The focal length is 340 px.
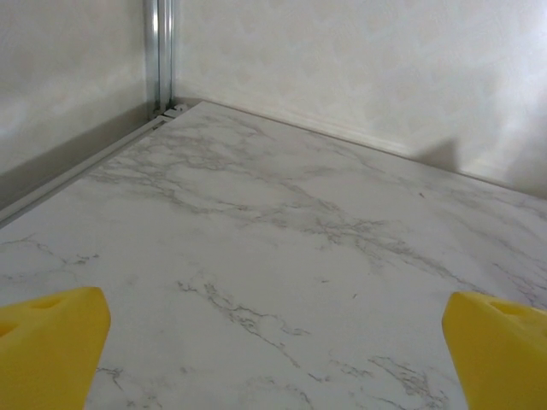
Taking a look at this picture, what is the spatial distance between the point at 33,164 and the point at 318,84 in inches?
14.05

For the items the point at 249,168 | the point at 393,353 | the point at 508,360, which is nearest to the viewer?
the point at 508,360

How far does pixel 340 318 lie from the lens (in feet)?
0.779

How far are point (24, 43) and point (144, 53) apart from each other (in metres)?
0.196

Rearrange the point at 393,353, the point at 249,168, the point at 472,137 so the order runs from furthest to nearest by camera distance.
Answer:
the point at 472,137 → the point at 249,168 → the point at 393,353

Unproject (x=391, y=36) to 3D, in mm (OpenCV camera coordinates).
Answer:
(144, -204, 404)

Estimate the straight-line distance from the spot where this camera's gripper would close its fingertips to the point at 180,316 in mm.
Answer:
143

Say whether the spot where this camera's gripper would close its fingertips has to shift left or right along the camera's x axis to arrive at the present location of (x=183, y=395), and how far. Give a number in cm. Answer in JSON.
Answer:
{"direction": "left", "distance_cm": 4.9}

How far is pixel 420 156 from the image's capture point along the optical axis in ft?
1.558

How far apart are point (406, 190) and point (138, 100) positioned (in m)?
0.400

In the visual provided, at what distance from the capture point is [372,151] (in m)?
0.473

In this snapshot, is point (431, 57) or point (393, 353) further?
point (431, 57)

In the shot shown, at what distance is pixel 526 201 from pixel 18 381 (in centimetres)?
53.5

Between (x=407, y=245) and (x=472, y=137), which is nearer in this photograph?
(x=407, y=245)

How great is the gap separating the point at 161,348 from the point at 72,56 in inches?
12.88

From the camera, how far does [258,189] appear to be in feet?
1.150

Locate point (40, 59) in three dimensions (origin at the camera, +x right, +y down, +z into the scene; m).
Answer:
(-0.225, -0.140, 0.321)

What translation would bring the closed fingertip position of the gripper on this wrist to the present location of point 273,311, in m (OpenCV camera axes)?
(0.000, 0.045, 0.138)

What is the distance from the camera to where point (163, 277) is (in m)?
0.240

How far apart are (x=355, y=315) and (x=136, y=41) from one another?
44.2 centimetres

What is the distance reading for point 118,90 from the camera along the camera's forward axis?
0.448 m

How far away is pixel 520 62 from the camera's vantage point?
380 millimetres

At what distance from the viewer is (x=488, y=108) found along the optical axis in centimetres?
41.6

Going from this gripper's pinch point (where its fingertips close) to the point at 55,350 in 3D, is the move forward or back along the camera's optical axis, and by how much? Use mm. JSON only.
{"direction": "back", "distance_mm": 22}

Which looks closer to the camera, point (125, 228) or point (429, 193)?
point (125, 228)

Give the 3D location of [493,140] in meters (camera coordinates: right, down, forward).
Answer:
(0.290, -0.083, 0.435)

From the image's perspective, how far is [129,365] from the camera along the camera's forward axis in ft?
0.614
